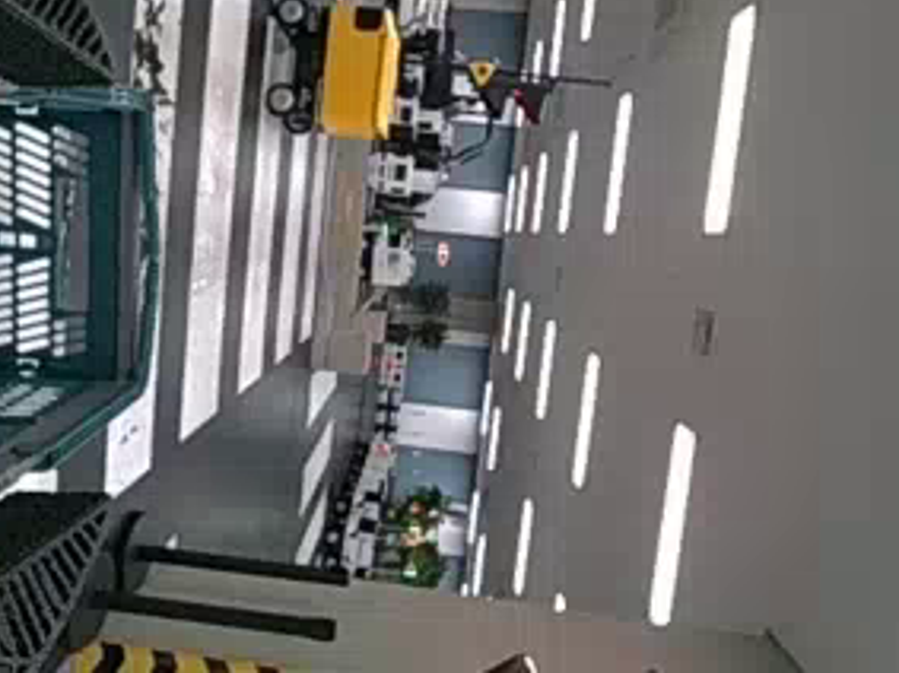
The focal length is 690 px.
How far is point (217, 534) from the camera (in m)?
4.037
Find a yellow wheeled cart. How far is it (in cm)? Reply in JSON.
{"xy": [360, 68], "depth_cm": 407.0}
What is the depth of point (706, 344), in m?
3.914
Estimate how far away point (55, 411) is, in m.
0.408
